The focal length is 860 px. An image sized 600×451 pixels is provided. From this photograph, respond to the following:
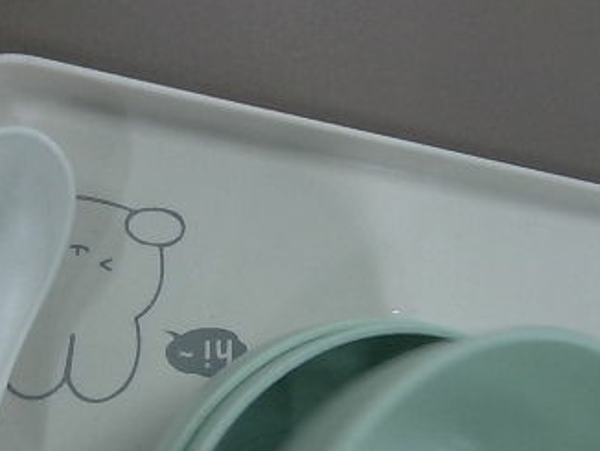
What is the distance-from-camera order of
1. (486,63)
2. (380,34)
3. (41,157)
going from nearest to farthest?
(41,157) → (380,34) → (486,63)

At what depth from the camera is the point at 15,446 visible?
249 mm

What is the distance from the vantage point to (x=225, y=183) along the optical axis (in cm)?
27.8

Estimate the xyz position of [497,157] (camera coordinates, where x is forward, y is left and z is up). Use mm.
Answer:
(327, -74, 25)

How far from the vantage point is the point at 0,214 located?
23.2cm

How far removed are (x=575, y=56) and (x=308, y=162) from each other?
124 millimetres

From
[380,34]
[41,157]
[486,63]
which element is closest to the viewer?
[41,157]

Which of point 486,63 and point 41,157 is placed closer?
point 41,157

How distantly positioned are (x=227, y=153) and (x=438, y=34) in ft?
0.307

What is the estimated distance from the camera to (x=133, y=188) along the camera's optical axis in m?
0.265

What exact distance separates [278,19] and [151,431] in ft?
0.462

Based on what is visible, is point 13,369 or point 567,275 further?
point 567,275

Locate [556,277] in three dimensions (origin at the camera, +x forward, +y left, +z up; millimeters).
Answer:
(338, -99, -20)

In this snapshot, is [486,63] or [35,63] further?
[486,63]

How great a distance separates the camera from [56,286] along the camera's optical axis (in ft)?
0.834

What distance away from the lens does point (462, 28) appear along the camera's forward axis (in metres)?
0.319

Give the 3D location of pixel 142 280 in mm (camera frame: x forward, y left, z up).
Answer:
(266, 49, -17)

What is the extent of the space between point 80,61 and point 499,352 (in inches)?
5.93

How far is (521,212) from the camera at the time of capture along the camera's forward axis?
13.00 inches

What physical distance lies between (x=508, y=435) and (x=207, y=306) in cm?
10.0

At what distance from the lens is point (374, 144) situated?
29.8cm

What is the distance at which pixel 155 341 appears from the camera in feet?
0.878

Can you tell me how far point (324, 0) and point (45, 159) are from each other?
11.5cm
